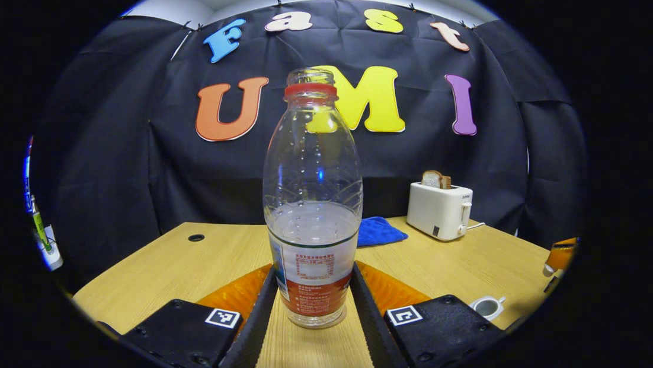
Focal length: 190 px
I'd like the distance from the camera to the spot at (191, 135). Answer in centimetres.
52.6
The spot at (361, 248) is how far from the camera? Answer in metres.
0.419
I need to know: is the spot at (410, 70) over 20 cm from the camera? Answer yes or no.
yes
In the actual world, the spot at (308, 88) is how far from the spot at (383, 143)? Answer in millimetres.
523
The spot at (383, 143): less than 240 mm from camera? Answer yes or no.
no
